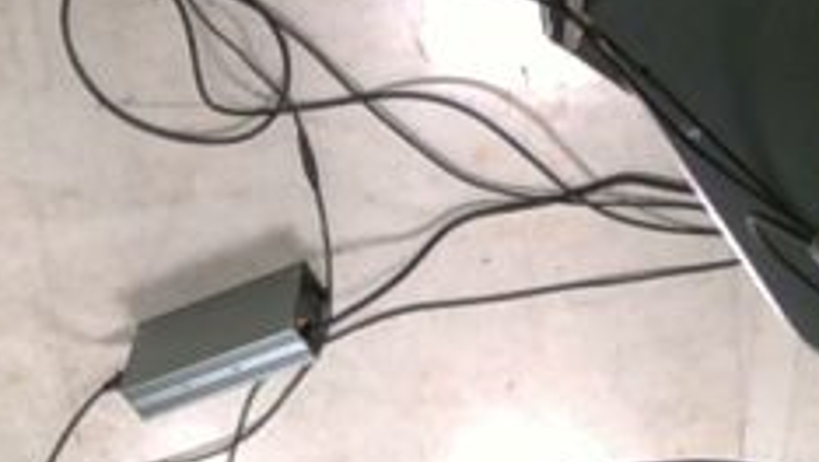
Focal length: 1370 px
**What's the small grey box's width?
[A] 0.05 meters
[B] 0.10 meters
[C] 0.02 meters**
B

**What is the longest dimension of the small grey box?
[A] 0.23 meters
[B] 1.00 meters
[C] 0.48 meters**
A

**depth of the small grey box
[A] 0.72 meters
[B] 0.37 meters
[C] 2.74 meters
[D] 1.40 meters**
D

